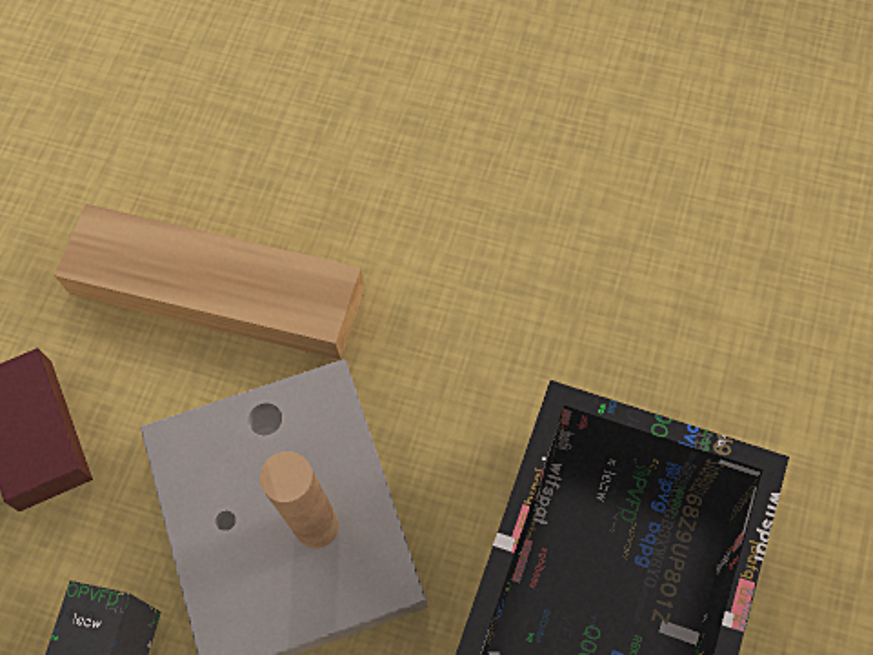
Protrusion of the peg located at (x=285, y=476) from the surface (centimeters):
7
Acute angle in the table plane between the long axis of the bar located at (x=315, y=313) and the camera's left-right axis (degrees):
15
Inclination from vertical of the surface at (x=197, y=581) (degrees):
90
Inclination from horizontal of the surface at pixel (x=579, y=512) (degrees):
0
